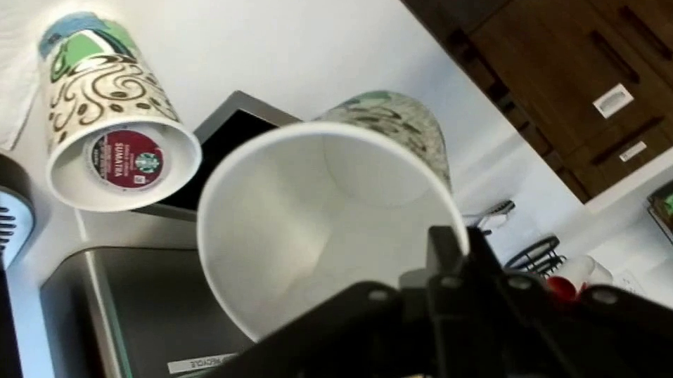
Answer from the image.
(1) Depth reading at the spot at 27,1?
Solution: About 32.9 centimeters.
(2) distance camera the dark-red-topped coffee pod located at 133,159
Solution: About 35.8 centimeters.
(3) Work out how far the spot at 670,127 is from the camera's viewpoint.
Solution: About 138.8 centimeters.
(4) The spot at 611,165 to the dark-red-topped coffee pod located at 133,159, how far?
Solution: About 141.6 centimeters.
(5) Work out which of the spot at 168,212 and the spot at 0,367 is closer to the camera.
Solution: The spot at 0,367.
